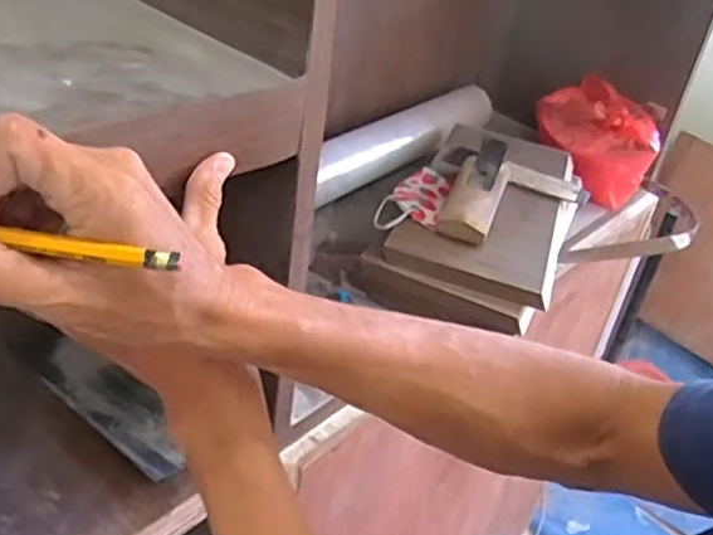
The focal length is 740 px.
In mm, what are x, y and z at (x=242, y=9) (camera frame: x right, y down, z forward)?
(-73, -166, 466)

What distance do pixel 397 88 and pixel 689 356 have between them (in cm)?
152.7

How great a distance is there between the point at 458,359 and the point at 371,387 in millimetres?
50

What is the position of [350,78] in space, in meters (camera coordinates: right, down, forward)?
(-0.008, -0.255, 0.981)

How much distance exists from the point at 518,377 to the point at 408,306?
39.0cm

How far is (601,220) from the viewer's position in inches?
41.67

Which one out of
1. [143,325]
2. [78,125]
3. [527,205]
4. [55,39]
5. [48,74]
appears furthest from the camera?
[527,205]

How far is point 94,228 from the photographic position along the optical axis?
278 mm

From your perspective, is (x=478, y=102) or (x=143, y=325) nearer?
(x=143, y=325)

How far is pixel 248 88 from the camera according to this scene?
432mm

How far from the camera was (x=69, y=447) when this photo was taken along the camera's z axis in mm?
599

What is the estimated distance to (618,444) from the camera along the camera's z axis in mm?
396

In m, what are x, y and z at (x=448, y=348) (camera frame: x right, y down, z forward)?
(0.049, 0.042, 0.390)

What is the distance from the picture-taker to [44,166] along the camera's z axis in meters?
0.265

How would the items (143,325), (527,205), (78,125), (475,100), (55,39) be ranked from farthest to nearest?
(475,100) → (527,205) → (55,39) → (78,125) → (143,325)

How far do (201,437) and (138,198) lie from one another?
138 mm

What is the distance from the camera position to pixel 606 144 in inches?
41.34

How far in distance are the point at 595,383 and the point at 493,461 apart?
70 mm

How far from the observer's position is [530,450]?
399mm

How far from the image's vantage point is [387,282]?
2.510ft

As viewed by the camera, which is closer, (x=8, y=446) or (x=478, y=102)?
(x=8, y=446)

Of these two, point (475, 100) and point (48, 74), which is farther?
point (475, 100)

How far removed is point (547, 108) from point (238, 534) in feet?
2.859
